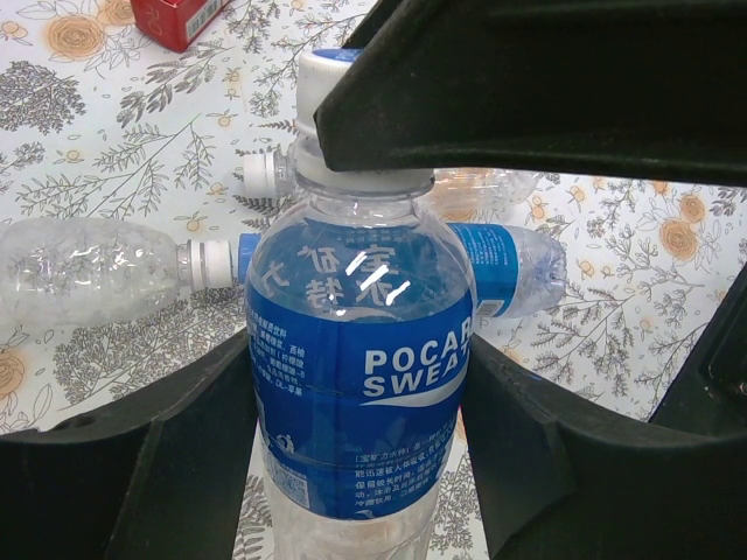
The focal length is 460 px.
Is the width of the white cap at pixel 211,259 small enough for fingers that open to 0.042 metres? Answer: yes
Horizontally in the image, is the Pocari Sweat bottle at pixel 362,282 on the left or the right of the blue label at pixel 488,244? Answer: left
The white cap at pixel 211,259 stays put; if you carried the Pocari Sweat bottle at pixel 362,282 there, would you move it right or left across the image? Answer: left
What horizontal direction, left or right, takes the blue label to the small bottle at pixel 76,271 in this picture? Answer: left
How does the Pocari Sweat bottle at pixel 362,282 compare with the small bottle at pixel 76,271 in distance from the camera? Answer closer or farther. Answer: closer
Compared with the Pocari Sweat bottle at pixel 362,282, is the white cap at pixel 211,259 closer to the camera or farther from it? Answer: farther
